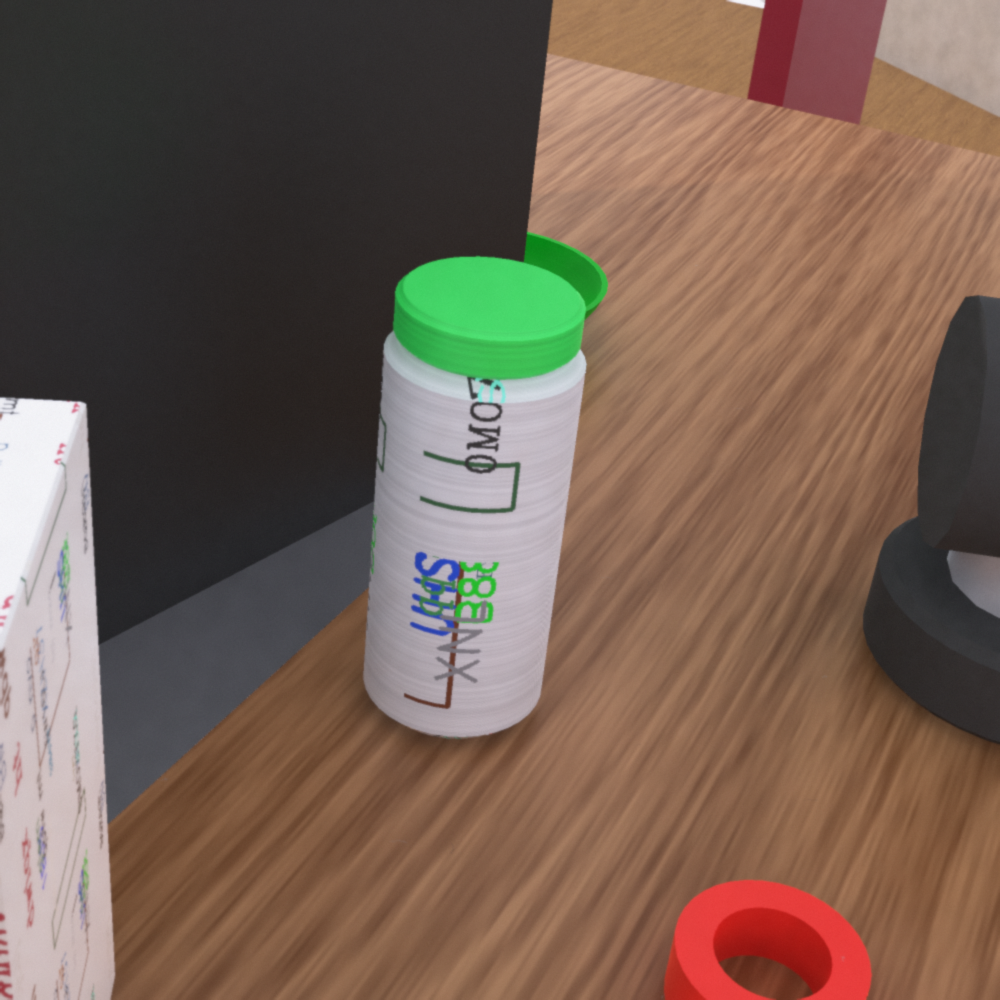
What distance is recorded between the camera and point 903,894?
0.463 m

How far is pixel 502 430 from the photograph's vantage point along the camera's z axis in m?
0.438

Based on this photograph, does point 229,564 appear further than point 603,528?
No

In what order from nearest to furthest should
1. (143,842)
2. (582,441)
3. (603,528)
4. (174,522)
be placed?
(143,842) < (174,522) < (603,528) < (582,441)

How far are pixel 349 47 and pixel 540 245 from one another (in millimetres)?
299

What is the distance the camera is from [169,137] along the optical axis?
462mm

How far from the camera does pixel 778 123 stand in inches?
43.37

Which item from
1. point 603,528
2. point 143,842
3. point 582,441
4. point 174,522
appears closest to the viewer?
point 143,842

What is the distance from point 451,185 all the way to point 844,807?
265mm

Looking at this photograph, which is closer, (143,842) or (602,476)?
(143,842)

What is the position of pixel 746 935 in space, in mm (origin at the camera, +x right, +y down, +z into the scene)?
(69, 122, 433)

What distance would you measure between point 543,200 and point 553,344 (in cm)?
51.3

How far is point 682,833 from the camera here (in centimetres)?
47.7

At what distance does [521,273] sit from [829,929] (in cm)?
20.6

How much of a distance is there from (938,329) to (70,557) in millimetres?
611

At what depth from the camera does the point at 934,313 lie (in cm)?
83.9

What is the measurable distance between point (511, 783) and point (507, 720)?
0.022 m

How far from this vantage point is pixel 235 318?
1.692 feet

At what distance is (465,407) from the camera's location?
0.433 meters

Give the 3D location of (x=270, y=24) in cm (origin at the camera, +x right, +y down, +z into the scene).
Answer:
(-7.0, -14.6, 47.5)

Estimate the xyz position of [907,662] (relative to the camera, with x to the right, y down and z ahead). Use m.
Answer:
(0.141, 0.056, 0.538)

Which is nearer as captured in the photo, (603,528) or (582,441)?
(603,528)

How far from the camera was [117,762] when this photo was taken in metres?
0.479
